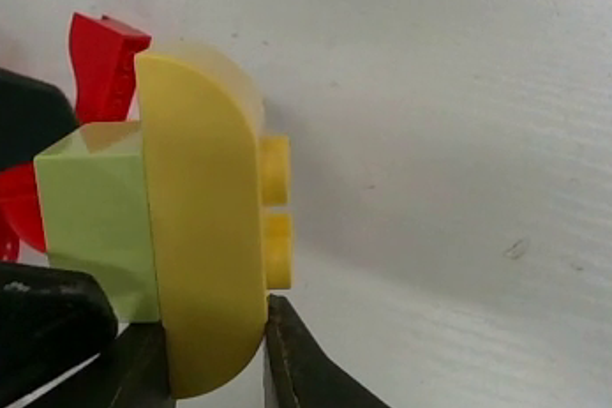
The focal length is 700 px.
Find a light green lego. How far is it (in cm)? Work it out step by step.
Pixel: (90, 173)
Endpoints: (44, 231), (148, 219)
Size in pixels = √((148 - 44)² + (231 - 219)²) = 105 px
Real size ≈ 1.8 cm
Depth = focal length × real size / size in pixels = 700 × 1.8 / 105 = 12.0 cm
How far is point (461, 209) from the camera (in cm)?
18.6
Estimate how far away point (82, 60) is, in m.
0.21
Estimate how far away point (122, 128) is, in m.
0.13
